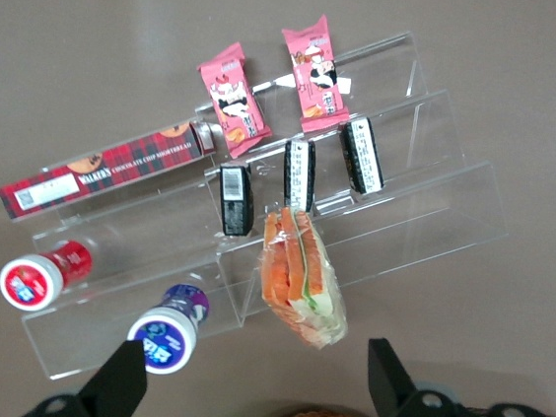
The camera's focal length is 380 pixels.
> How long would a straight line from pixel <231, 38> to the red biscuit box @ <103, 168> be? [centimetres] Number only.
23.6
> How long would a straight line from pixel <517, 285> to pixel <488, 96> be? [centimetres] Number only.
26.8
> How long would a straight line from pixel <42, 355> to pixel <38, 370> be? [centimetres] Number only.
22.0
